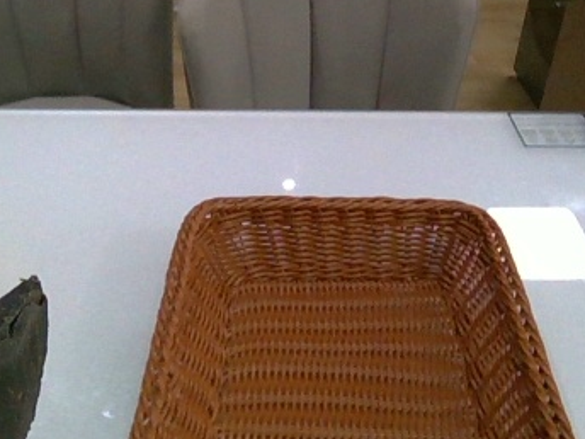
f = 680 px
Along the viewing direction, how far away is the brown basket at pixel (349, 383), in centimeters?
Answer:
49.2 cm.
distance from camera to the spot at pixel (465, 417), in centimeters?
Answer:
47.2 cm.
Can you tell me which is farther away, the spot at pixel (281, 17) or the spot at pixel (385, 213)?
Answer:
The spot at pixel (281, 17).
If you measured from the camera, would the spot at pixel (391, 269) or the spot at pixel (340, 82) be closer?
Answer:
The spot at pixel (391, 269).
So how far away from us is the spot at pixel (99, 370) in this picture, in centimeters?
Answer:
49.9 cm.
